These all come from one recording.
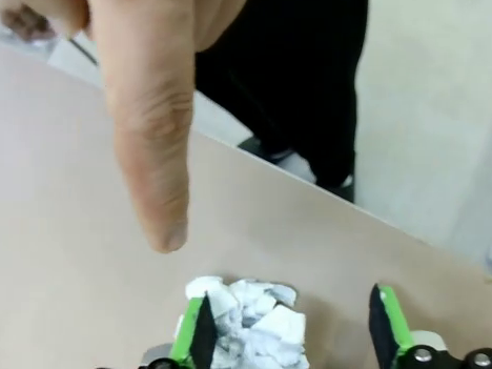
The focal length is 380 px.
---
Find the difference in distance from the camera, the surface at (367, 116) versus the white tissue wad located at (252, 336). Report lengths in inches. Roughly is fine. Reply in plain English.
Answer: Looks like 38 inches.
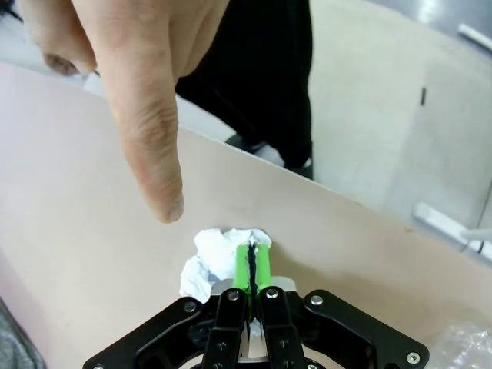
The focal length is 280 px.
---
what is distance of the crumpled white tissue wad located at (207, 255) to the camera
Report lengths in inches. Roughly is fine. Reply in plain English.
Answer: The crumpled white tissue wad located at (207, 255) sits about 6 inches away.
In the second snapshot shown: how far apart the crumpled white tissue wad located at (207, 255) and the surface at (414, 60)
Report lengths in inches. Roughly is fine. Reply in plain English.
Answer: Somewhere around 52 inches.
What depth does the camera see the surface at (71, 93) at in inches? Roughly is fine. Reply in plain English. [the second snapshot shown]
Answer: About 10 inches.
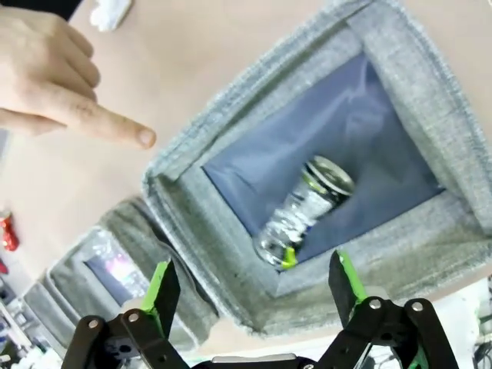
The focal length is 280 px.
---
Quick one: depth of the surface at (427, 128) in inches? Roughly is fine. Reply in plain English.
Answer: About 7 inches.
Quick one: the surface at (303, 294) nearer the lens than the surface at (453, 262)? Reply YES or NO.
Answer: NO.
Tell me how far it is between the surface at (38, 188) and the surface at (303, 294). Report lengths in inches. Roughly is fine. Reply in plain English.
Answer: The distance is about 21 inches.
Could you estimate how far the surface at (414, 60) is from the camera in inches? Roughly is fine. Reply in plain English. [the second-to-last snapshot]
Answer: Its depth is about 40 inches.
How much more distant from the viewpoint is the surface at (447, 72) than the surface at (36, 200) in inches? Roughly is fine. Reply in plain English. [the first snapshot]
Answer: Close to 33 inches.
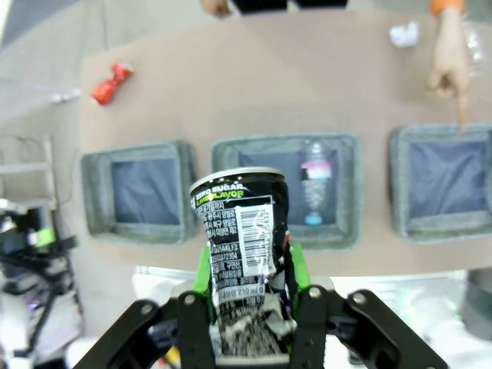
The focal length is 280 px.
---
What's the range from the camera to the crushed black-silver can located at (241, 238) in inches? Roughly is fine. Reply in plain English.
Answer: That's 5 inches.
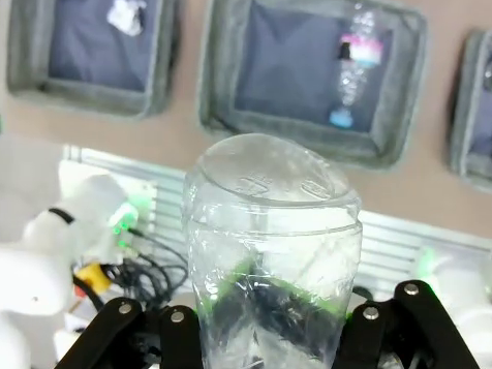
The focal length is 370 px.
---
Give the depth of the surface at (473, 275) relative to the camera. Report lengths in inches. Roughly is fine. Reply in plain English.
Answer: About 27 inches from the camera.
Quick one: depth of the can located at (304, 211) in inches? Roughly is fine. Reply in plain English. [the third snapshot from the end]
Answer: About 10 inches.
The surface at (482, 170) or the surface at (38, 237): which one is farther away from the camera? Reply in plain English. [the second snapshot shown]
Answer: Looks like the surface at (482, 170).
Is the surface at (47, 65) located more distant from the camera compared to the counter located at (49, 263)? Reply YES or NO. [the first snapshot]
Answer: YES.
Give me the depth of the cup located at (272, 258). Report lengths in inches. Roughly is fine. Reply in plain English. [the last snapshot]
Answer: The camera is 5 inches from the cup located at (272, 258).
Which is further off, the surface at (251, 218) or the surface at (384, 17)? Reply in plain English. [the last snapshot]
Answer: The surface at (384, 17), it's more distant.
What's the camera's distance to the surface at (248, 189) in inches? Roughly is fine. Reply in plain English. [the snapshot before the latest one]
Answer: Looks like 5 inches.
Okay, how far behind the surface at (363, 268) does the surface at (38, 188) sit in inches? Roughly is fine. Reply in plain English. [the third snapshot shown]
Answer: That's about 8 inches.
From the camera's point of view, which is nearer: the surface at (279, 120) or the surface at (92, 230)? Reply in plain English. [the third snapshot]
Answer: The surface at (279, 120) is nearer.
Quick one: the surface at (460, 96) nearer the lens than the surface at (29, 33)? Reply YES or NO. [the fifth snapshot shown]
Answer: YES.
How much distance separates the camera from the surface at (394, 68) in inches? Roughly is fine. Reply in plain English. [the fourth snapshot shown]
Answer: Depth: 19 inches.
